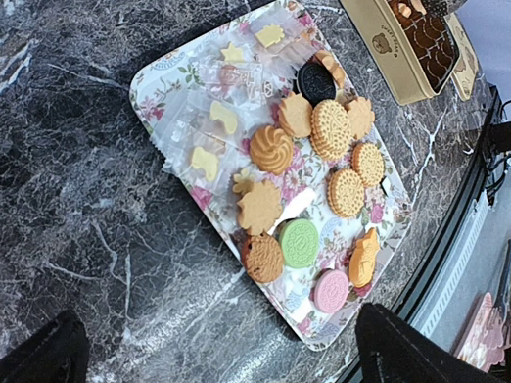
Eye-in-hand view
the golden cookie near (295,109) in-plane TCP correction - 64 mm right; 6 mm up
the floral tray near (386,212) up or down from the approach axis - down
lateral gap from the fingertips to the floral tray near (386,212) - 192 mm right
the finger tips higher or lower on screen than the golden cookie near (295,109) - lower
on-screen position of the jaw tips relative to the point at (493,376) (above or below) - above
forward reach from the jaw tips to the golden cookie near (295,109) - 211 mm
